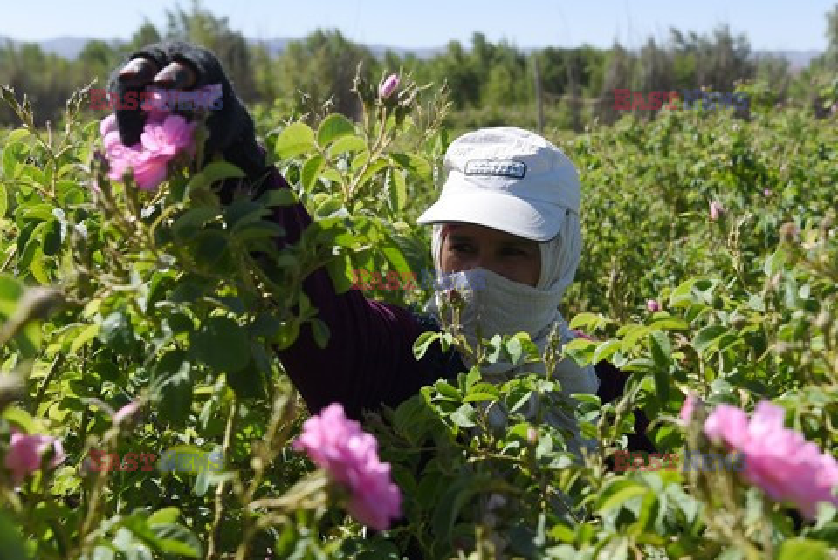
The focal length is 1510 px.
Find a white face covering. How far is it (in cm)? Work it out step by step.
Location: (521, 304)
Endpoints: (432, 243), (597, 379)
Apparent span = √((597 - 432)² + (379 - 243)²) = 214 px
Actual span ≈ 34.5 cm
Depth = focal length × actual span / apparent span = 1510 × 34.5 / 214 = 243.4 cm
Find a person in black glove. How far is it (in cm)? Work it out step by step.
Location: (377, 325)
Endpoints: (110, 84), (650, 445)
Apparent span = √((650 - 110)² + (445 - 84)²) = 650 px
Actual span ≈ 95.3 cm
Depth = focal length × actual span / apparent span = 1510 × 95.3 / 650 = 221.4 cm
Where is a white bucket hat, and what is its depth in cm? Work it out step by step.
Location: (507, 184)
Endpoints: (446, 180), (578, 189)
Apparent span = √((578 - 446)² + (189 - 180)²) = 132 px
Actual span ≈ 21.7 cm
Depth = focal length × actual span / apparent span = 1510 × 21.7 / 132 = 248.2 cm
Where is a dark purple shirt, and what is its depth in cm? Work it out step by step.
Location: (376, 346)
Endpoints: (306, 325), (652, 450)
Apparent span = √((652 - 306)² + (450 - 325)²) = 368 px
Actual span ≈ 54.3 cm
Depth = focal length × actual span / apparent span = 1510 × 54.3 / 368 = 222.8 cm
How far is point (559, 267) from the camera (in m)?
2.49
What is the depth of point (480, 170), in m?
2.46
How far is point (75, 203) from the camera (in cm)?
209.7
